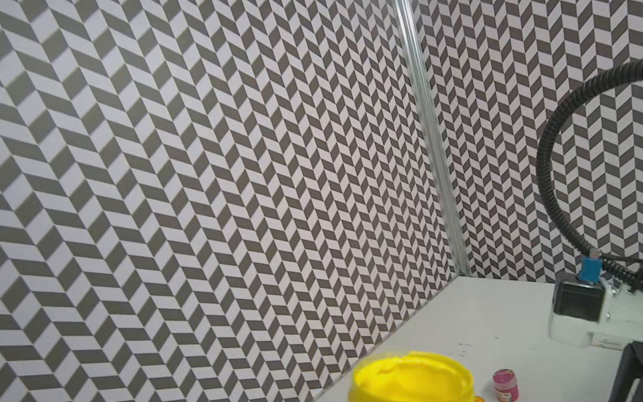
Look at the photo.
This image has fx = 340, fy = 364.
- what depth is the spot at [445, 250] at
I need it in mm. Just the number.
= 877
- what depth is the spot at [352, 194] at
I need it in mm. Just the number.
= 724
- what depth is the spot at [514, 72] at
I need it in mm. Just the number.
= 671
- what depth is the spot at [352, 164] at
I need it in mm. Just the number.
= 730
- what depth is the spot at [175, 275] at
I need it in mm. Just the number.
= 539
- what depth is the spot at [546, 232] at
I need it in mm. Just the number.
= 686
